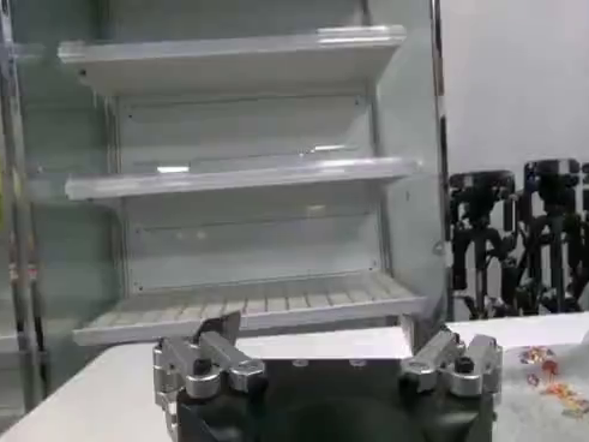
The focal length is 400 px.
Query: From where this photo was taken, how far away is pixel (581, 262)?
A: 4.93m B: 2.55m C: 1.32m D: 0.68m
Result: C
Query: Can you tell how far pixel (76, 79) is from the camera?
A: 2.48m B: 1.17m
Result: B
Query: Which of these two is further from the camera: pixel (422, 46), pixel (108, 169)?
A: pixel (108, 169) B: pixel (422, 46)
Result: A
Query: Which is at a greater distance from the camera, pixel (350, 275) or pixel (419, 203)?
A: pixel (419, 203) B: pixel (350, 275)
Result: B
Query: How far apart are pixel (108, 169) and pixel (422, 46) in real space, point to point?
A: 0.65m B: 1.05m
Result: B
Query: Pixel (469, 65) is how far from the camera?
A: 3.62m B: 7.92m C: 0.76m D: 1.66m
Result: D
